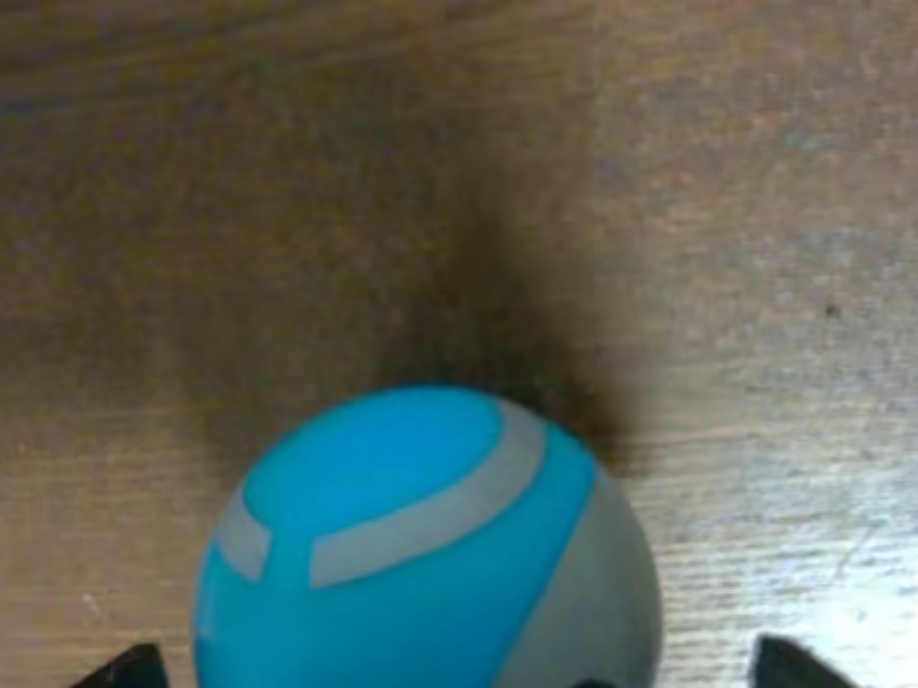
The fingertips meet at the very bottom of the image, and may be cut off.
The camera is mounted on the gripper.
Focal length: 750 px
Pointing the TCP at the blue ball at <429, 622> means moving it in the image up.
